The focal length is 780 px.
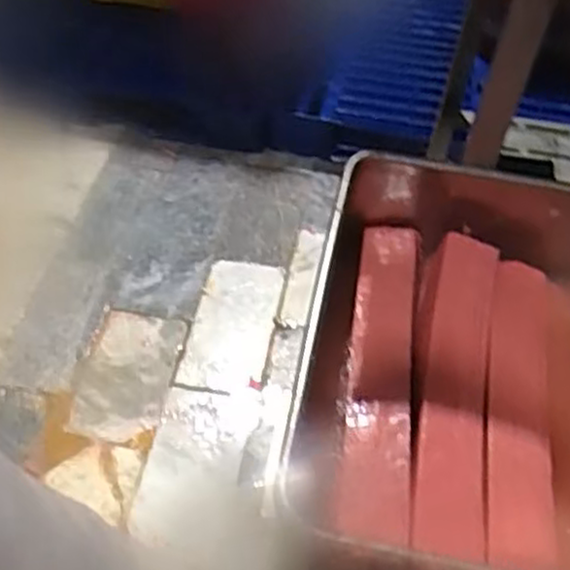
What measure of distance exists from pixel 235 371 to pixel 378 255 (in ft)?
2.068

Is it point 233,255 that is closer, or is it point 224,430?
point 224,430

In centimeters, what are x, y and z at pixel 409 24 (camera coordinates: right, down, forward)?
(34.6, -72.4, 215.7)

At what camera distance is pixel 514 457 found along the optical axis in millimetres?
1056

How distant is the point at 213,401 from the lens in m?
1.759

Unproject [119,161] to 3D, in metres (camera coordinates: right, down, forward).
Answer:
(-0.506, -0.378, 2.376)

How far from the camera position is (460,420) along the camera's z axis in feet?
3.568

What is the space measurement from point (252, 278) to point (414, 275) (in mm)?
755

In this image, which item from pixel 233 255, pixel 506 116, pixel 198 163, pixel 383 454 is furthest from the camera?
pixel 198 163

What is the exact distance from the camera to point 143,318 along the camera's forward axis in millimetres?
1881

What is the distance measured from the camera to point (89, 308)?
1.959 meters

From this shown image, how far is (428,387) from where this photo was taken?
1.123 m

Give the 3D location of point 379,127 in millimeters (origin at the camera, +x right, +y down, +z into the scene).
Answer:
(300, -502, 2478)

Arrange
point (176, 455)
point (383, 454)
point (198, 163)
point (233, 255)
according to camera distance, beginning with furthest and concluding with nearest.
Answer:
1. point (198, 163)
2. point (233, 255)
3. point (176, 455)
4. point (383, 454)

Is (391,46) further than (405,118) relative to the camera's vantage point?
No

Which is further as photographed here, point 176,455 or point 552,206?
point 176,455

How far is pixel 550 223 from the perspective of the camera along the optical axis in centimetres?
133.7

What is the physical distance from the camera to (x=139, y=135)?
98.38 inches

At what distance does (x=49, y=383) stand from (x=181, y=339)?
32.5 centimetres

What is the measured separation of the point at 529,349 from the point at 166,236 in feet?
3.981

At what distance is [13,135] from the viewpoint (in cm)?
256.9

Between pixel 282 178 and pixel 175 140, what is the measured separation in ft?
1.215

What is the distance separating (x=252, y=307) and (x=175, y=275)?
9.57 inches
